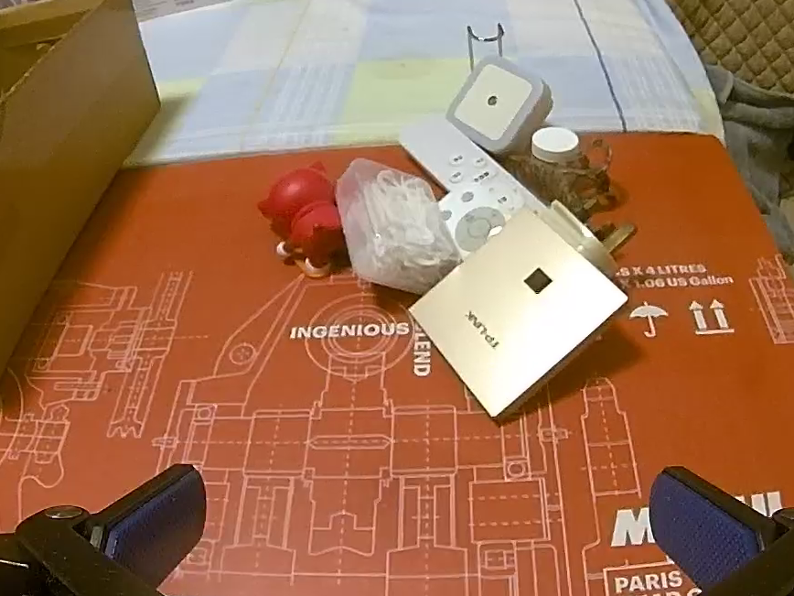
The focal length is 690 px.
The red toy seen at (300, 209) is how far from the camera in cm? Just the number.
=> 41.0
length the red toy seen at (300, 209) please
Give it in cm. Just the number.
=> 6.7
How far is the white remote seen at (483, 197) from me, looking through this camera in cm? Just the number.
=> 41.4
